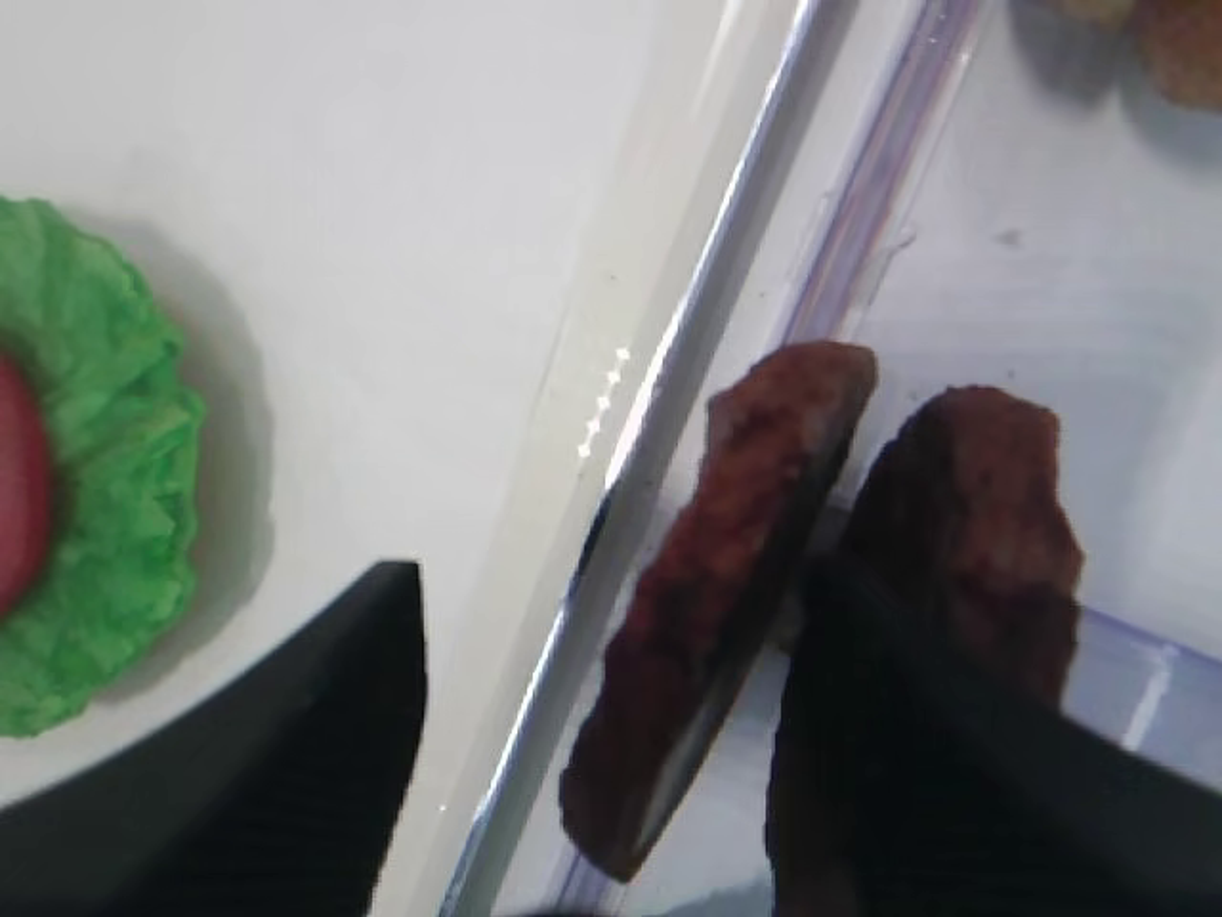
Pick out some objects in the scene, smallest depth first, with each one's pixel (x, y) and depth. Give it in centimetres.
- brown meat piece: [697, 618], 11.6 cm
- brown meat piece: [961, 516], 11.8 cm
- red tomato slice: [25, 465], 19.2 cm
- clear plastic container: [1018, 209], 19.4 cm
- green lettuce leaf: [84, 327], 19.7 cm

